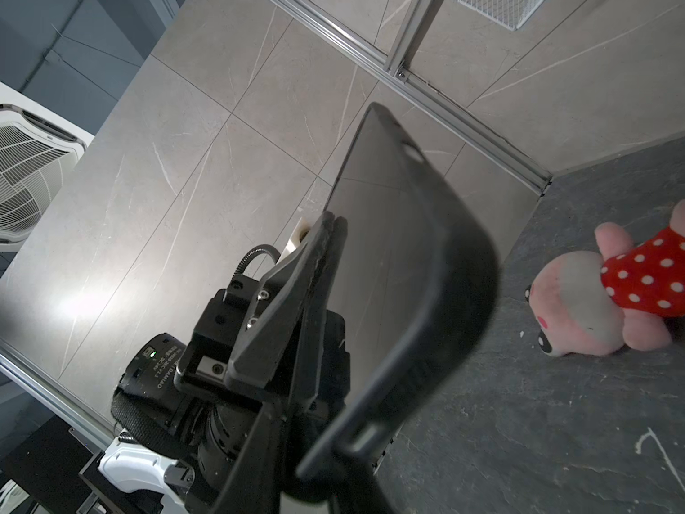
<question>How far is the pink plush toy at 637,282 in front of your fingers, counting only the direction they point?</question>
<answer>about 19.3 centimetres</answer>
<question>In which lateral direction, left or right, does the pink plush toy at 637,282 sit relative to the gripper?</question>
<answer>right</answer>
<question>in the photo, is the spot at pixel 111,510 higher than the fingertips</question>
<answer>no</answer>
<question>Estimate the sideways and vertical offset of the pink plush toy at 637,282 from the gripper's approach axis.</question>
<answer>right: 32.8 centimetres and down: 7.8 centimetres</answer>
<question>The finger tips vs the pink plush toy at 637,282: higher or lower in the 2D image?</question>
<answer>lower</answer>
